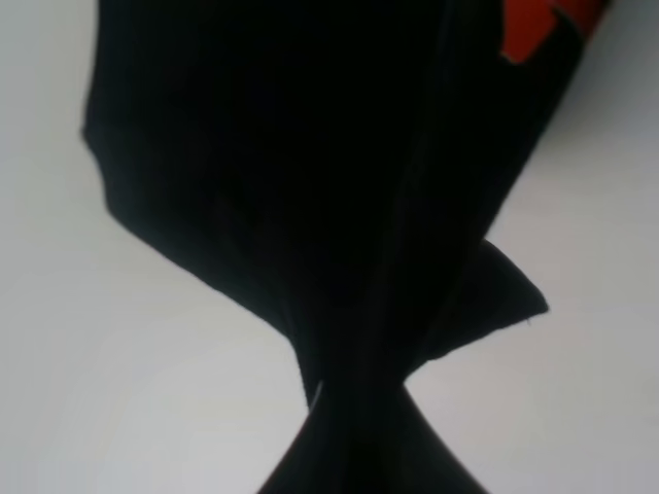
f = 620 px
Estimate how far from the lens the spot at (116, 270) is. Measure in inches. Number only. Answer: 13.3
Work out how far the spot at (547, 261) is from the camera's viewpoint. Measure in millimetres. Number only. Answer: 266
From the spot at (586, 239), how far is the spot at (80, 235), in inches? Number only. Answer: 9.9
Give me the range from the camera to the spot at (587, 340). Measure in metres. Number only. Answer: 0.269
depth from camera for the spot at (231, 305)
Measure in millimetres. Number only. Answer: 322
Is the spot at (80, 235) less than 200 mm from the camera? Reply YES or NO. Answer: NO.
